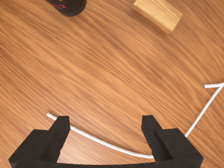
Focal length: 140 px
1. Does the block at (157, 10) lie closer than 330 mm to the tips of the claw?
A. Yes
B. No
A. Yes
